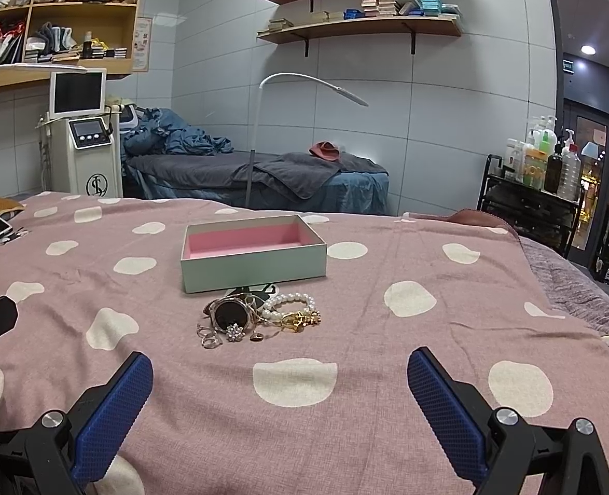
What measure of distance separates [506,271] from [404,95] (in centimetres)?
130.0

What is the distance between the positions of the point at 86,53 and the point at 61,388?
77.47 inches

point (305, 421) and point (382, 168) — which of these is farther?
point (382, 168)

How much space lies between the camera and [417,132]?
1.46 metres

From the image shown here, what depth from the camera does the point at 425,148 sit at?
145.2cm

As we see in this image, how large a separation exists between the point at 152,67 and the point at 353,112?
213.4 cm

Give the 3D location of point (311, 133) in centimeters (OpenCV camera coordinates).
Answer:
(4.9, -69.6, 185.3)

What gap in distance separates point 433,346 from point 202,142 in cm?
196.1

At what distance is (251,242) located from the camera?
1.830 feet

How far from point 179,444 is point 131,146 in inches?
84.61

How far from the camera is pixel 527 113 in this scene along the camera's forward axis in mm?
1073

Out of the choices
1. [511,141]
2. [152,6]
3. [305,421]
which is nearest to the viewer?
[305,421]

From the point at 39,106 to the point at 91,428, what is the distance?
2207 millimetres

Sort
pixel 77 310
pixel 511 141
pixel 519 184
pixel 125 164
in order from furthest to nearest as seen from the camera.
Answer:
pixel 125 164, pixel 511 141, pixel 519 184, pixel 77 310

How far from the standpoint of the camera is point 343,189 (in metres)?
1.15

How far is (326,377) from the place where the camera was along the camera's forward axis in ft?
0.79

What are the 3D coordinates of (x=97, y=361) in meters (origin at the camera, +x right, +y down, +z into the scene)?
(-0.194, 0.107, 0.239)

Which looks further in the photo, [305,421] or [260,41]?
[260,41]

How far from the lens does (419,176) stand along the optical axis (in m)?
1.51

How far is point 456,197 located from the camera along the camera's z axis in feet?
4.66

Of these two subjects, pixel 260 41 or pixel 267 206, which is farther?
pixel 260 41

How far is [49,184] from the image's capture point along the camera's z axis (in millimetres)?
1281

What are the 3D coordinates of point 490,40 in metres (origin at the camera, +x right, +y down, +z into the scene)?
(0.888, -0.972, 1.062)
